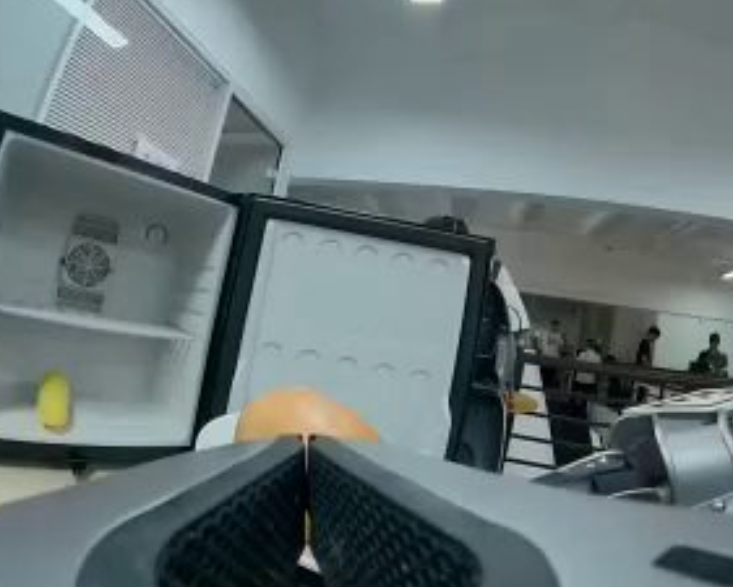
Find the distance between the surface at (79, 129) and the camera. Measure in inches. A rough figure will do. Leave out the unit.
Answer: 53
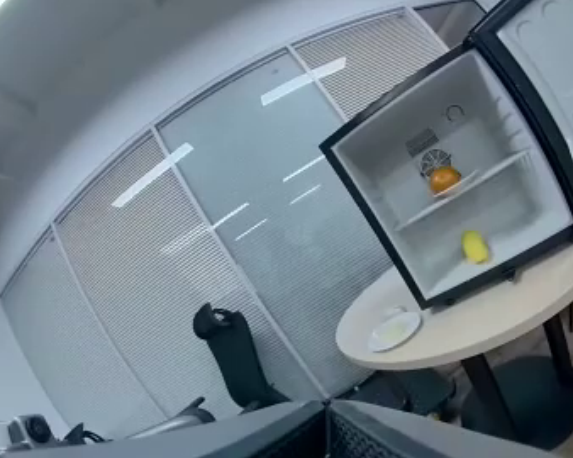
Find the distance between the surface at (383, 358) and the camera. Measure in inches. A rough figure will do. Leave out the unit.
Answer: 19
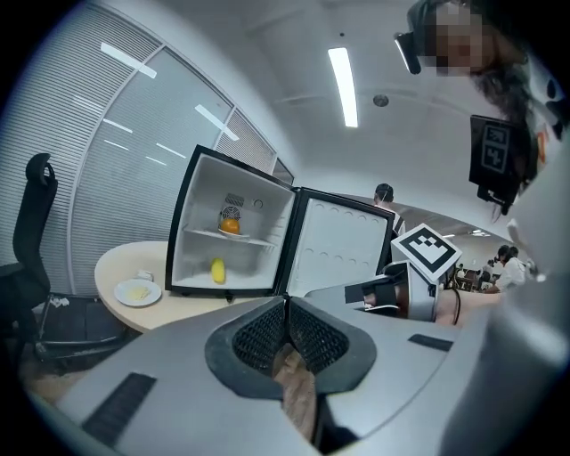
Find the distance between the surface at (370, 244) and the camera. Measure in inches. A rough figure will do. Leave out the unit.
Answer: 19
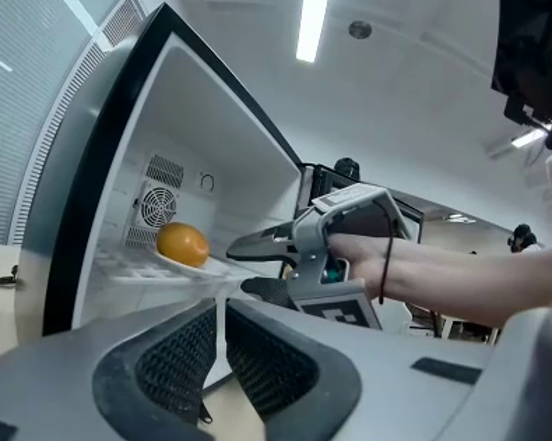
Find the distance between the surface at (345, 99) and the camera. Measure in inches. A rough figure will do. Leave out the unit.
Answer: 111
